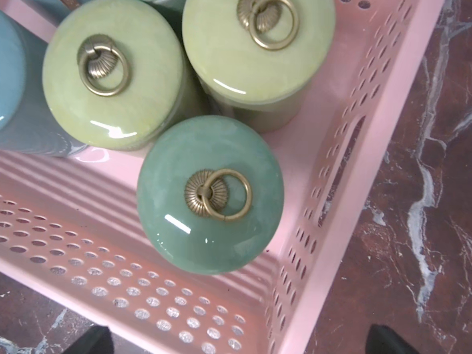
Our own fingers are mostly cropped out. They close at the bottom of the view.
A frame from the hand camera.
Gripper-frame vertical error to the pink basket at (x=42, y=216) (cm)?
3.4 cm down
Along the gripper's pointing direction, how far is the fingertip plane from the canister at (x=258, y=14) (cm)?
8.8 cm
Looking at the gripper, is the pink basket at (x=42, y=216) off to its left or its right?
left
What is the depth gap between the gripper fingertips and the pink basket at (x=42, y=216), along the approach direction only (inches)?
5.0 in
